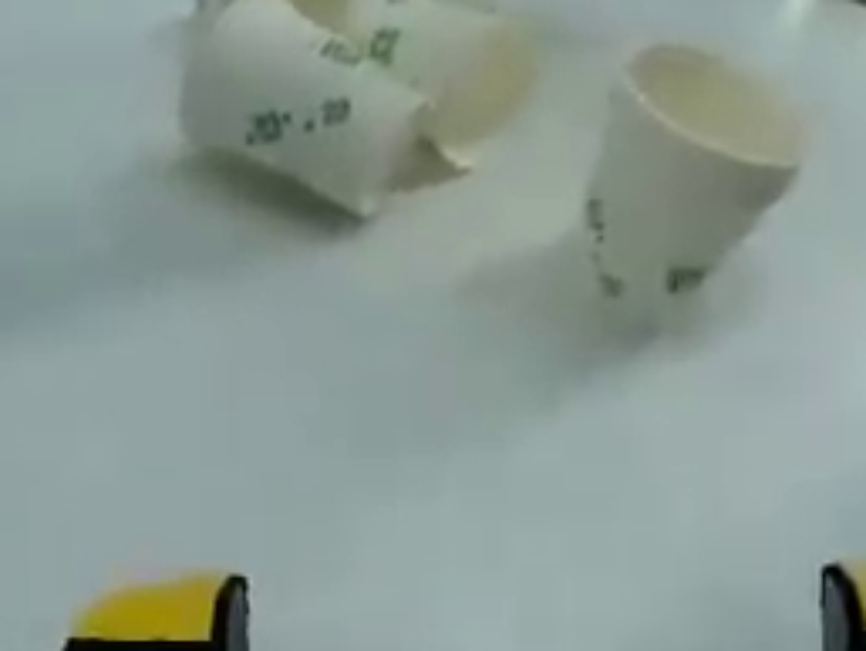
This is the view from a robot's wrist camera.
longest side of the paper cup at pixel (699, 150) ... 0.099 m
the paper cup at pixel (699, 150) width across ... 0.055 m
